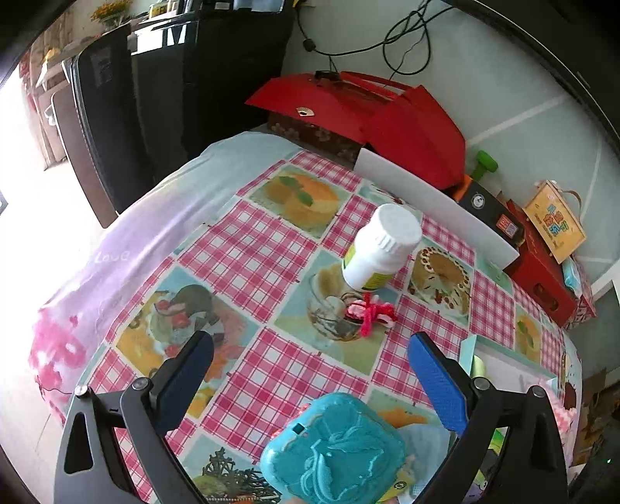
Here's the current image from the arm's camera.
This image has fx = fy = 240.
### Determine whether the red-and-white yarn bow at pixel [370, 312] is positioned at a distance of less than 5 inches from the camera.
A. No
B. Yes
A. No

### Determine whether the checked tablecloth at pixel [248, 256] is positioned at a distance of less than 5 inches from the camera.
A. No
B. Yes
A. No

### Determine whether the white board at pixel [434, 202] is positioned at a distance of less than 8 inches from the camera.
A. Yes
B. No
B. No

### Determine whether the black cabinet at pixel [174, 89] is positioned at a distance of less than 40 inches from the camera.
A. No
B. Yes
B. Yes

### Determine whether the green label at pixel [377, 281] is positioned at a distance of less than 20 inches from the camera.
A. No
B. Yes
B. Yes

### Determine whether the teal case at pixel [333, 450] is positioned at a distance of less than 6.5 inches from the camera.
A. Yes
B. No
A. Yes

